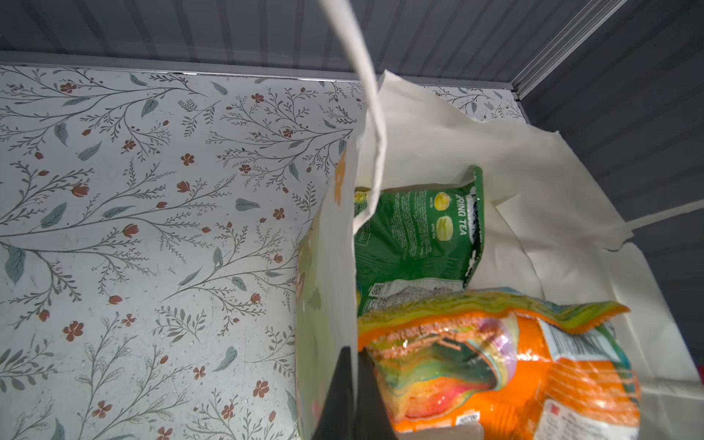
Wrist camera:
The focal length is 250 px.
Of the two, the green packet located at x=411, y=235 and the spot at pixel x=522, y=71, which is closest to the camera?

The green packet located at x=411, y=235.

